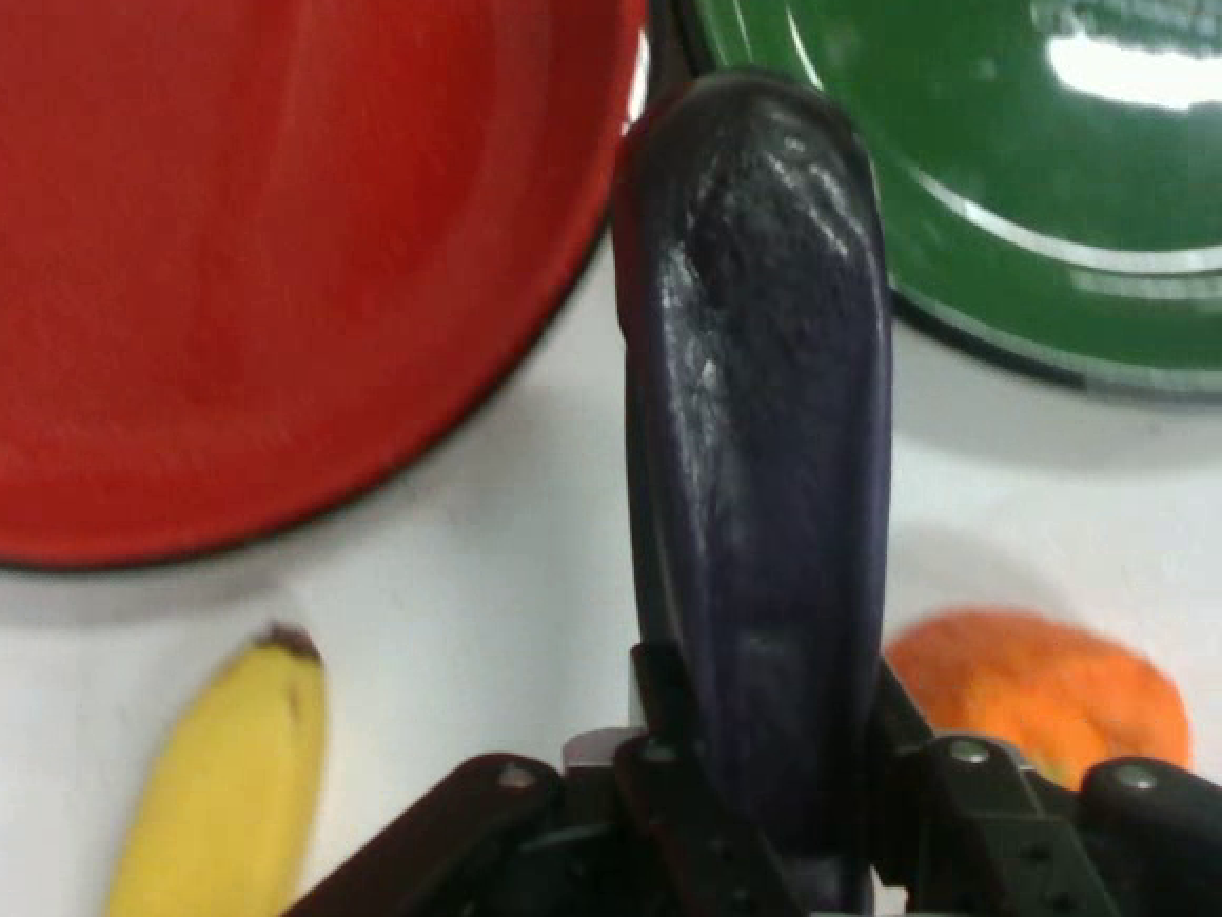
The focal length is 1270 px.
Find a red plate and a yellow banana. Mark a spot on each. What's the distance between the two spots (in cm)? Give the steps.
Red plate: at (192, 254), depth ≈ 29.9 cm
Yellow banana: at (222, 812), depth ≈ 26.7 cm
Offset across the image ≈ 12.3 cm
Depth offset = 29.9 − 26.7 = 3.2 cm
Distance = √(offset across the image² + depth offset²) = √(12.3² + 3.2²) = 12.7 cm
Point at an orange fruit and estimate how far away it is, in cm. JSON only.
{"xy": [1041, 690], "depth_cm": 23.6}
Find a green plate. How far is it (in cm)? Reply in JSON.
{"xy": [1012, 152], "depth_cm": 28.9}
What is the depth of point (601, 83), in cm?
28.2
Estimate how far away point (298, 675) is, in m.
0.273
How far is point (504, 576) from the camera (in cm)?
29.3
